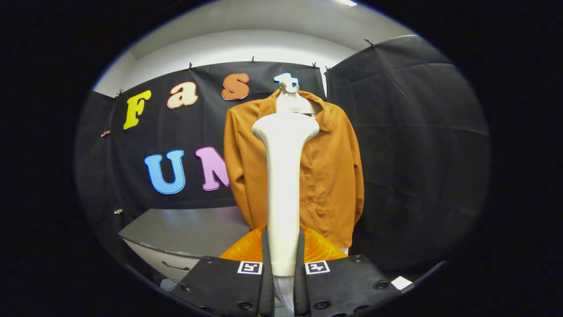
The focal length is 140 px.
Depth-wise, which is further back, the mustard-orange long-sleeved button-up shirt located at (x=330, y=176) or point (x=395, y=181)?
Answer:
point (x=395, y=181)
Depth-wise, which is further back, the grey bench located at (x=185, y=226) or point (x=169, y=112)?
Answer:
point (x=169, y=112)
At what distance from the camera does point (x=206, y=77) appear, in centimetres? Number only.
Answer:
76.6
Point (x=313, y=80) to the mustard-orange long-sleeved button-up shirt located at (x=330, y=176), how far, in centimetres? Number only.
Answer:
115.6
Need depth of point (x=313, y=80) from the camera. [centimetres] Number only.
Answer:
110.8
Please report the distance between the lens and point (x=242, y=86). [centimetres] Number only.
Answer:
88.4
